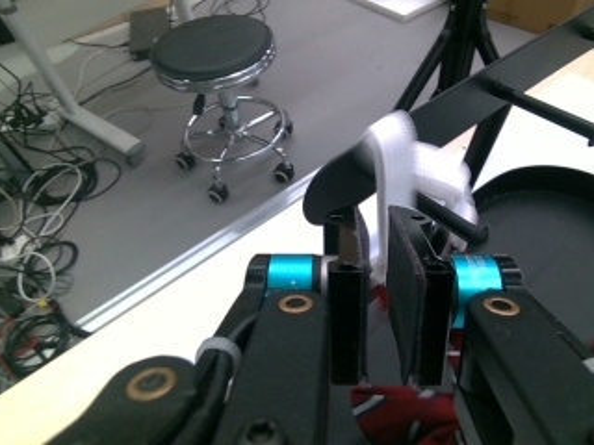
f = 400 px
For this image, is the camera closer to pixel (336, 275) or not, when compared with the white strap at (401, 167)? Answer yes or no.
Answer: Yes.
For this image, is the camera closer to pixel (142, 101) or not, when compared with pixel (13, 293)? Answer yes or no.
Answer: No.
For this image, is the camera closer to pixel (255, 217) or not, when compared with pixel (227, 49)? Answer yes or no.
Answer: No.
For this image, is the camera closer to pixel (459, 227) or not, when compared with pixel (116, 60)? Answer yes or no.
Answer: Yes.
